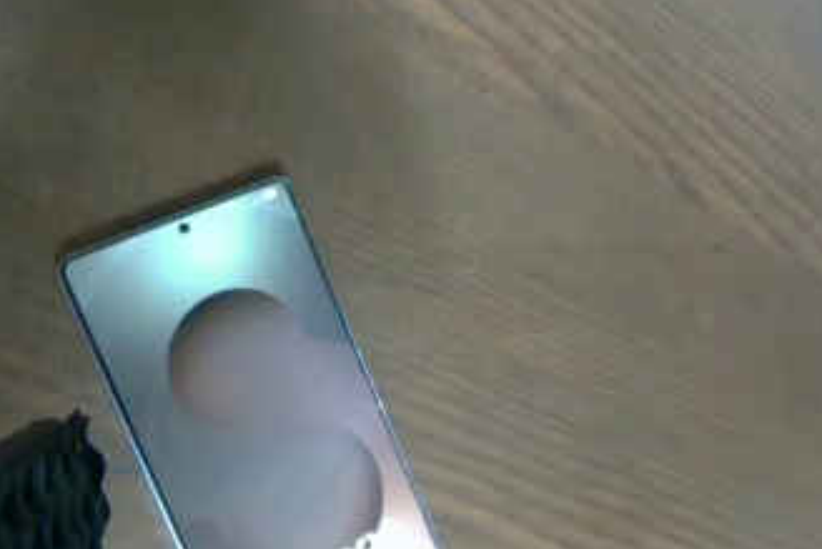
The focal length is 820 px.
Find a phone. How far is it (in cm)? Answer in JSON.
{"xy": [201, 297], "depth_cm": 26.1}
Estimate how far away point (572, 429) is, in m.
0.347
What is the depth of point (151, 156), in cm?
26.5
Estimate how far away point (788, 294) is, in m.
0.448
